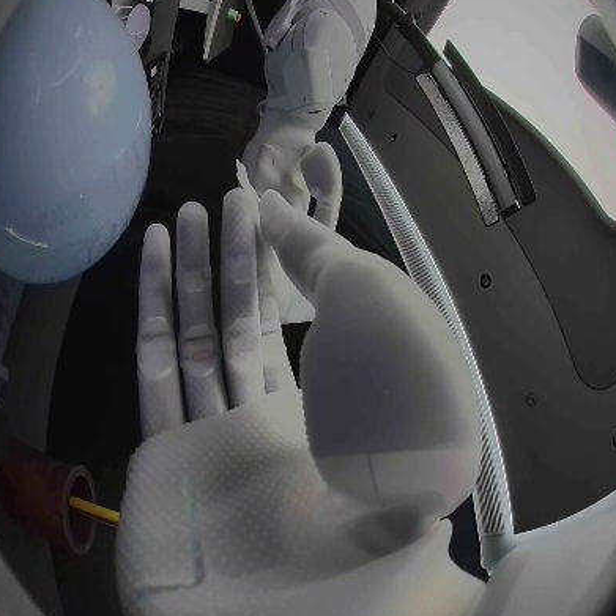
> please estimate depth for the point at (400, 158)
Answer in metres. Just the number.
1.630
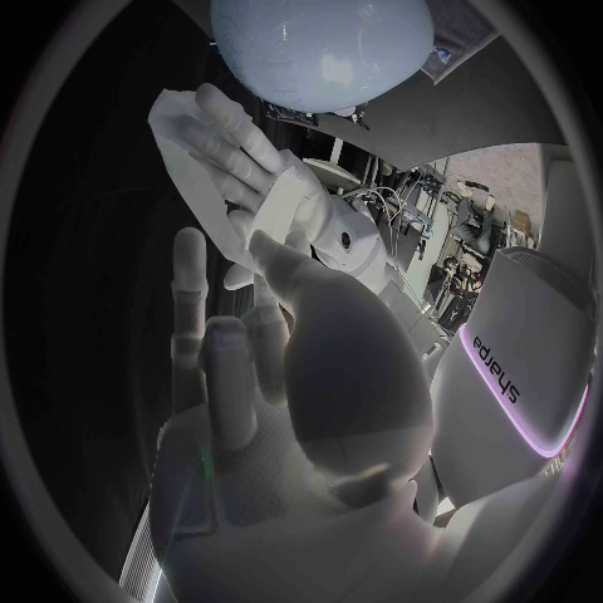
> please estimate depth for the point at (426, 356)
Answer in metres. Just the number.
0.402
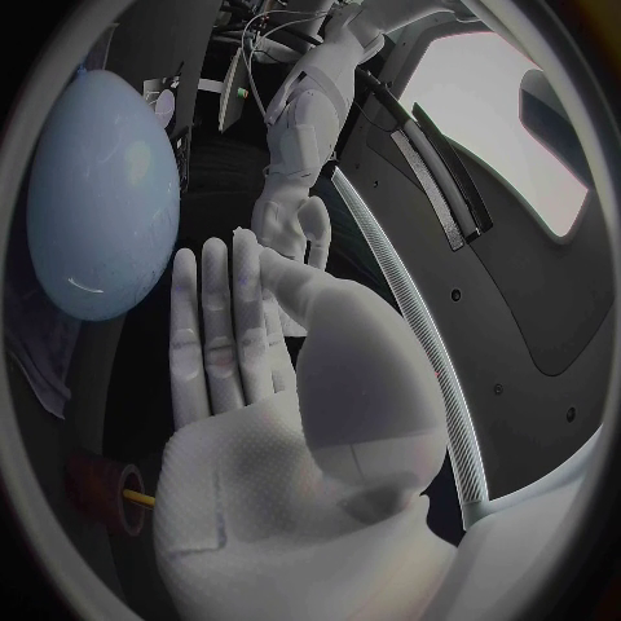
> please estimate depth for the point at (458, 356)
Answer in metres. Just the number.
1.026
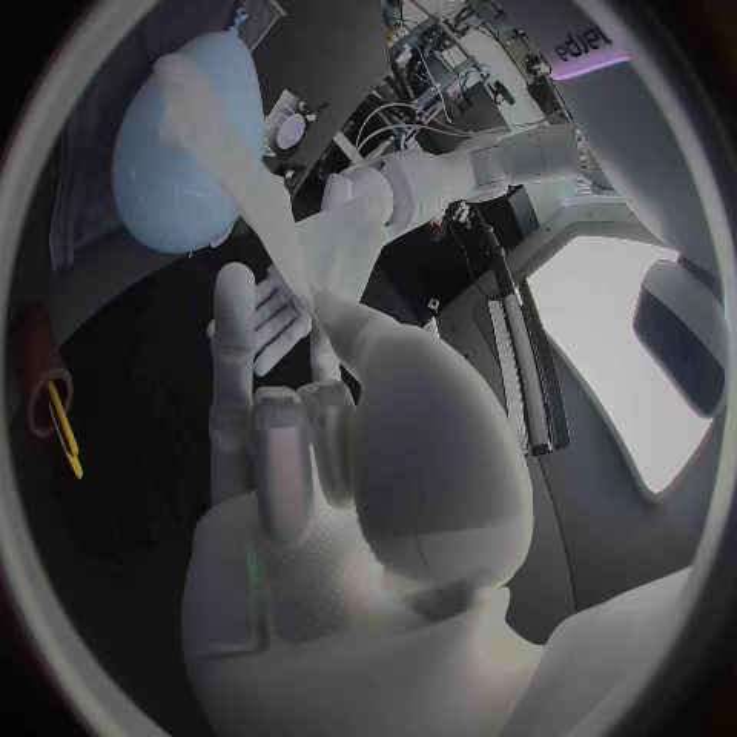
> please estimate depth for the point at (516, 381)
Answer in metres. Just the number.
0.430
